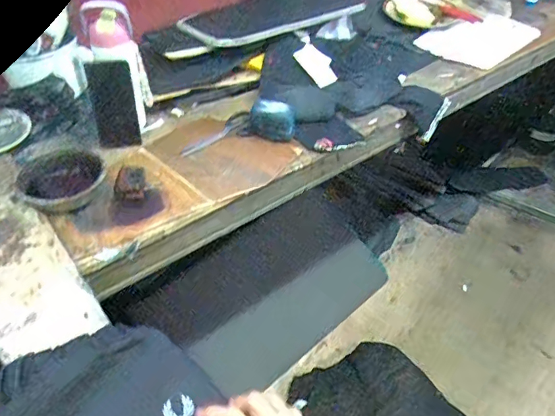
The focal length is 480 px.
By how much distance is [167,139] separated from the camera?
3.106ft

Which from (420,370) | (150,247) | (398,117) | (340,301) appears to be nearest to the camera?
(150,247)

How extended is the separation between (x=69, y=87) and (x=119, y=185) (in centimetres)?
31.5

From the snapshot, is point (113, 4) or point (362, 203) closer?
point (113, 4)

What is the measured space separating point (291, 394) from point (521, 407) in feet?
2.31

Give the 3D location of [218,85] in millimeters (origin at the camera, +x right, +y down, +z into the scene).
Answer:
(-133, -275, 1078)

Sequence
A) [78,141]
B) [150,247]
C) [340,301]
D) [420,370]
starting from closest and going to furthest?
[150,247]
[78,141]
[420,370]
[340,301]

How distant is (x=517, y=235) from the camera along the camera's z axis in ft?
6.53

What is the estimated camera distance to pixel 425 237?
2000mm

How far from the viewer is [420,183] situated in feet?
6.61

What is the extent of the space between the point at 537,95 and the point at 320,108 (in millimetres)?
1069

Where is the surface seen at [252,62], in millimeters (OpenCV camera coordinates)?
(-56, -328, 1077)

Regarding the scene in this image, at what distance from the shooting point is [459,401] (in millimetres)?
1443

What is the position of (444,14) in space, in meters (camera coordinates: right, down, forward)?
(0.482, -0.560, 1.381)

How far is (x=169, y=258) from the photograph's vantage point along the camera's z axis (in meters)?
0.84

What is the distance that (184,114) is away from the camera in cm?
104.3

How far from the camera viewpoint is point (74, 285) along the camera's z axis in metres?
0.65

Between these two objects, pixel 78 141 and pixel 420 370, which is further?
pixel 420 370

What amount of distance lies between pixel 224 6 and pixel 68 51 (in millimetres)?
587

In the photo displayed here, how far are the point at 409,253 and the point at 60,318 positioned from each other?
1570 mm

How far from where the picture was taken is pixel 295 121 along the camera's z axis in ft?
3.13

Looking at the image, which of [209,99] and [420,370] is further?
[420,370]

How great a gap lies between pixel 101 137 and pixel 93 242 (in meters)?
0.27
